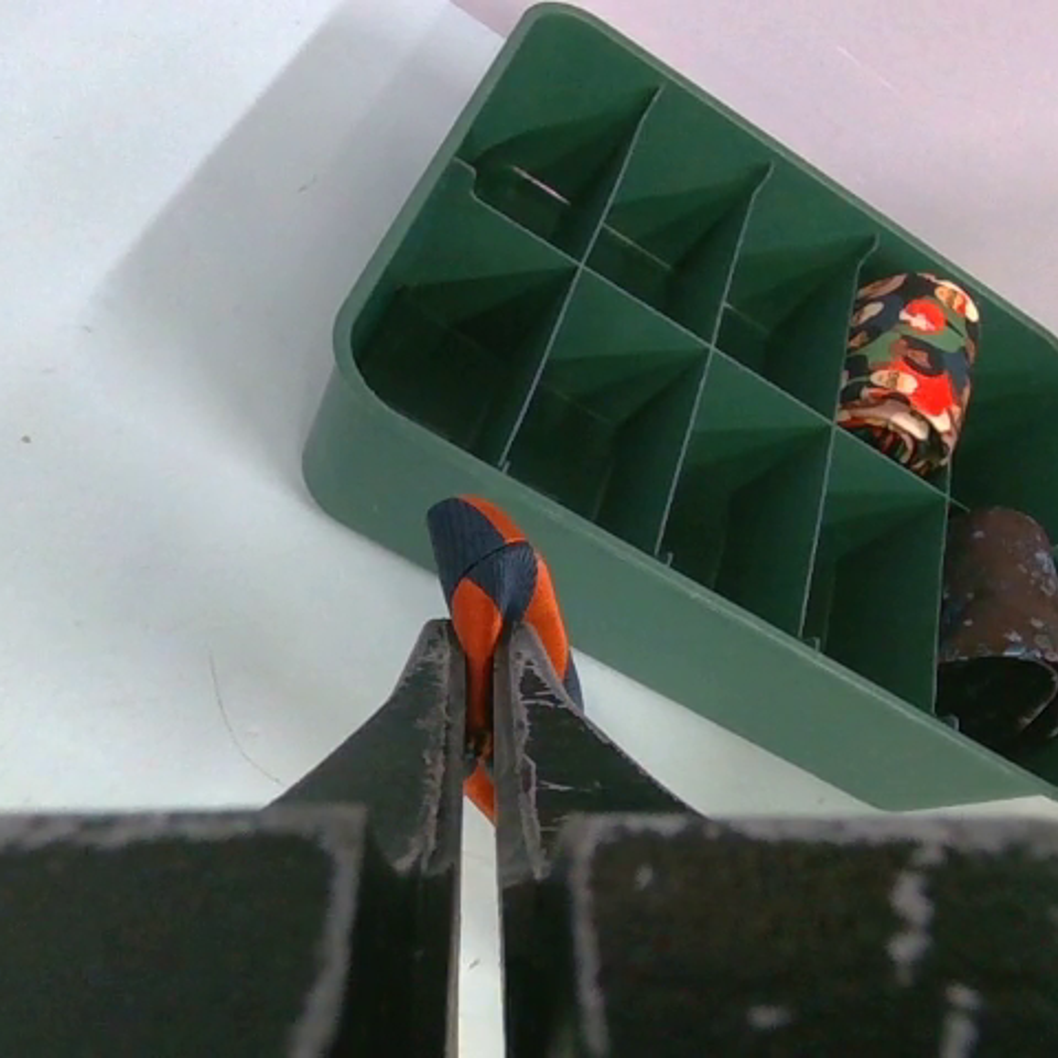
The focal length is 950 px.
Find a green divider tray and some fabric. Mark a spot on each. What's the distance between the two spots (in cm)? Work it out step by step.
Green divider tray: pixel (594, 318), depth: about 36.4 cm
Fabric: pixel (911, 342), depth: about 38.0 cm
Difference in the image plane: about 13.0 cm
Depth difference = 38.0 - 36.4 = 1.6 cm
Distance = sqrt(difference in the image plane^2 + depth difference^2) = sqrt(13.0^2 + 1.6^2) = 13.1 cm
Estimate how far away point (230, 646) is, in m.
0.31
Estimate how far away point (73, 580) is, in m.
0.30
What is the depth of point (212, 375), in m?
0.35
